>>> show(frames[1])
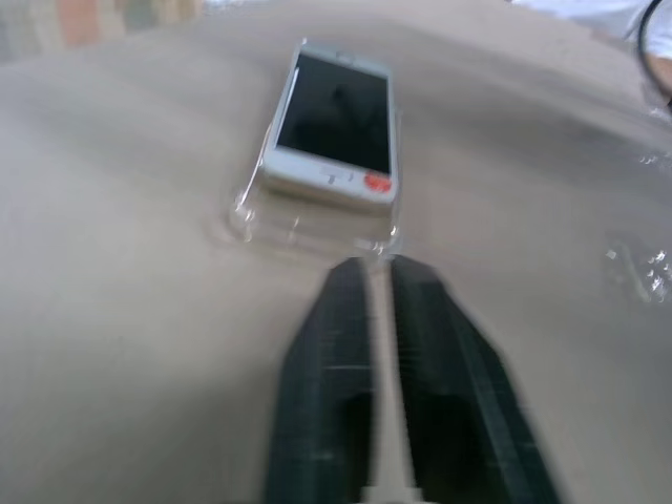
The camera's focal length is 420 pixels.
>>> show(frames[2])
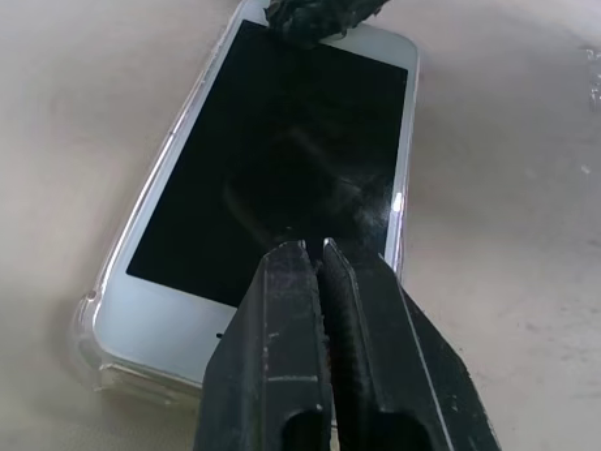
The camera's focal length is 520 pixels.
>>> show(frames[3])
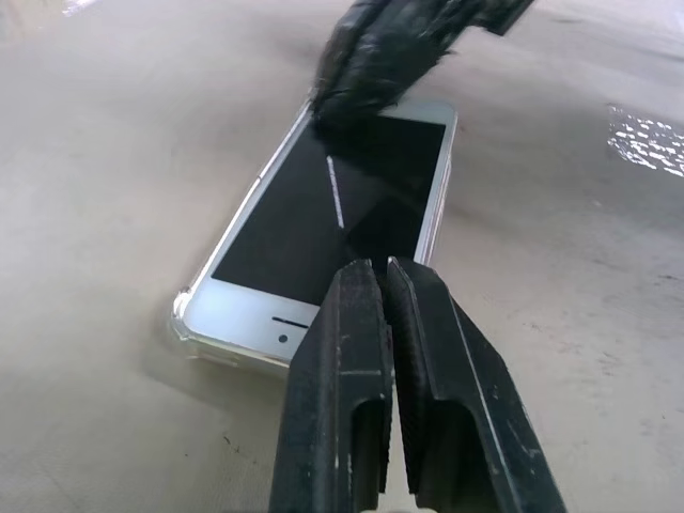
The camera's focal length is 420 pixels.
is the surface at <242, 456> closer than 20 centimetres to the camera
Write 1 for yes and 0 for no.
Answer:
1
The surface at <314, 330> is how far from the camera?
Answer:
7.0 centimetres
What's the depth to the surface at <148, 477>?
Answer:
9.1 centimetres
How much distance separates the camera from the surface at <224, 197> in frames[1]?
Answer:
16.2 centimetres
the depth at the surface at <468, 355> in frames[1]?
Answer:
6.7 centimetres
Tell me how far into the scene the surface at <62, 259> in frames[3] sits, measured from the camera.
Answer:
12.1 centimetres
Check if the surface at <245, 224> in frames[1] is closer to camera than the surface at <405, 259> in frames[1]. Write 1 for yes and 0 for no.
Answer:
0
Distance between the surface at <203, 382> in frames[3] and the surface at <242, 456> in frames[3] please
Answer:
2.1 centimetres
